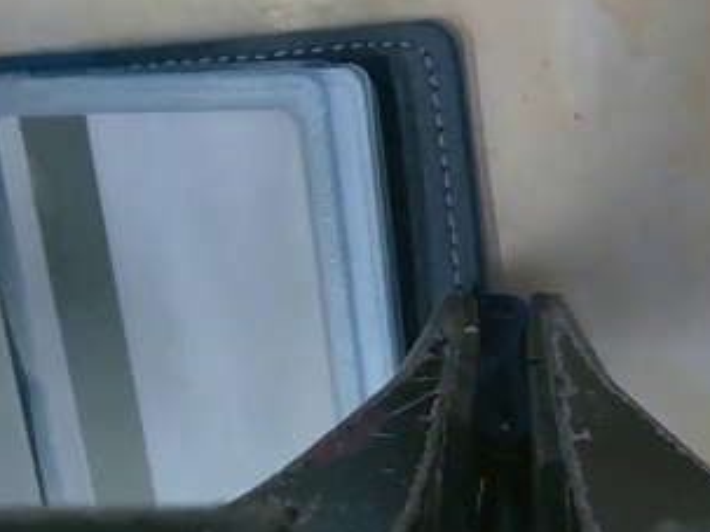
Which is closer: the point at x=404, y=118, the point at x=223, y=411?
Options: the point at x=404, y=118 | the point at x=223, y=411
Answer: the point at x=404, y=118
At what distance from the camera does the point at x=584, y=249 appear?
Options: 894 mm | 265 mm | 487 mm | 144 mm
Answer: 144 mm
Tell me the distance between the camera and the point at x=317, y=64.
Options: 93 mm | 147 mm
Answer: 147 mm
camera to the point at x=137, y=90 distance pls
Options: 66 mm | 248 mm | 159 mm | 102 mm
Answer: 159 mm
What distance separates the point at x=404, y=118 from the point at x=640, y=247?
Options: 39 mm | 21 mm
Answer: 39 mm
In three-dimensional space, how far apart are the point at x=223, y=411 and the point at x=137, y=90?
Options: 204 mm | 52 mm | 103 mm | 27 mm
Answer: 52 mm
From this vantage point, how far off is the point at x=640, y=247?
Options: 35 mm | 283 mm | 141 mm | 70 mm
Answer: 141 mm
